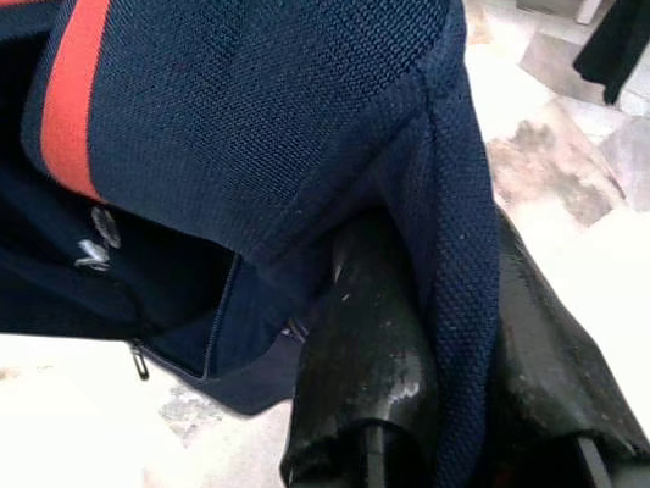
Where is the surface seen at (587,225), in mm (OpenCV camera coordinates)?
(551, -40, 1011)

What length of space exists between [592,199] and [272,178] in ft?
3.725

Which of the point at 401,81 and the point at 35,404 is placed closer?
the point at 401,81

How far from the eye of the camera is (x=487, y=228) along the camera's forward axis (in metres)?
0.057

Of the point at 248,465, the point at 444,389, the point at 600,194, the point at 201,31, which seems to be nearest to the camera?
the point at 444,389

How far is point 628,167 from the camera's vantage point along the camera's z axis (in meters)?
1.096

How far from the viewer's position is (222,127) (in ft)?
0.260

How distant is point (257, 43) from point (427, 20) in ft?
0.084

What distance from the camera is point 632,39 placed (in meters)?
0.900

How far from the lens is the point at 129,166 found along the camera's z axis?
92mm

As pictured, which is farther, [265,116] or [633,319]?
[633,319]

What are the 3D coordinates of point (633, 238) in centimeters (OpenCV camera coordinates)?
(64.2, -1.1, 99.6)

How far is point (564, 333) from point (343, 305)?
0.026 meters

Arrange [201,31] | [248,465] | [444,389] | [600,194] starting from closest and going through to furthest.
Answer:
1. [444,389]
2. [201,31]
3. [248,465]
4. [600,194]

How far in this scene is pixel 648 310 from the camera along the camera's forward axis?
914mm

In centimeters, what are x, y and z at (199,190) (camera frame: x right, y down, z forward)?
(-2.2, -0.9, 8.8)

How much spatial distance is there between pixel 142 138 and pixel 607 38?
3.649 ft

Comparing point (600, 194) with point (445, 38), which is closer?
point (445, 38)

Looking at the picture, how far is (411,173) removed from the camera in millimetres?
62

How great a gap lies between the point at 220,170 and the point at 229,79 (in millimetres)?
15

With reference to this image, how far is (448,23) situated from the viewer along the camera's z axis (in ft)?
0.199

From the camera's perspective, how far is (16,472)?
76.5 cm
